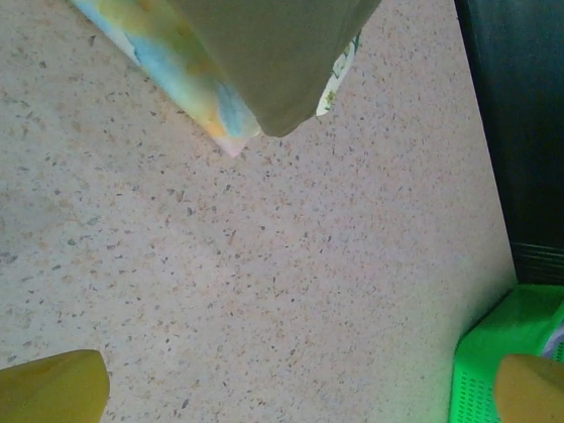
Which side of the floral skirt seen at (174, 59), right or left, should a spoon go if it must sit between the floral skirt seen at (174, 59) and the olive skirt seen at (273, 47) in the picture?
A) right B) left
A)
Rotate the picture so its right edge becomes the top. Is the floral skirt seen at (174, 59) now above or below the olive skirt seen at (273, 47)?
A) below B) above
A)
